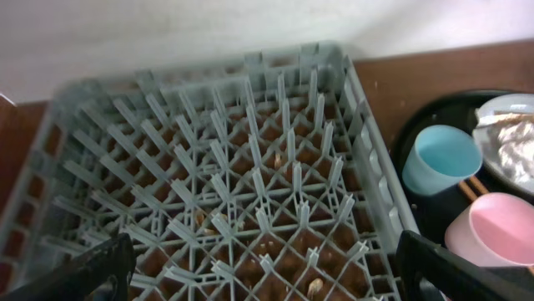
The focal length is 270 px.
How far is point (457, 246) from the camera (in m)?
0.329
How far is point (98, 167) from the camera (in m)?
0.463
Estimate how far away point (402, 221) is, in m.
0.295
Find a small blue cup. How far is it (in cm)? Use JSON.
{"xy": [444, 161], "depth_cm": 38.1}
